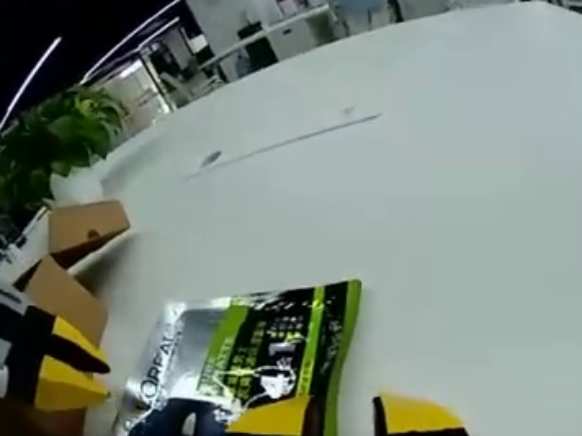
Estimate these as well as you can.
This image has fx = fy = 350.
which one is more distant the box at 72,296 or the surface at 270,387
The box at 72,296 is farther.
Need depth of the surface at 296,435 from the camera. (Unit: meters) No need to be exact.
Estimated at 0.08 m.
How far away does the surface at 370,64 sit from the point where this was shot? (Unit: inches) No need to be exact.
Close to 21 in.
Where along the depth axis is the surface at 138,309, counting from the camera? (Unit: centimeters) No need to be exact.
I'd estimate 29 cm.
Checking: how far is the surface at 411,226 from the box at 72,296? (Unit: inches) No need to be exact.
Approximately 12 in.
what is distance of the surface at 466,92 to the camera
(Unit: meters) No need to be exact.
Its depth is about 0.32 m.
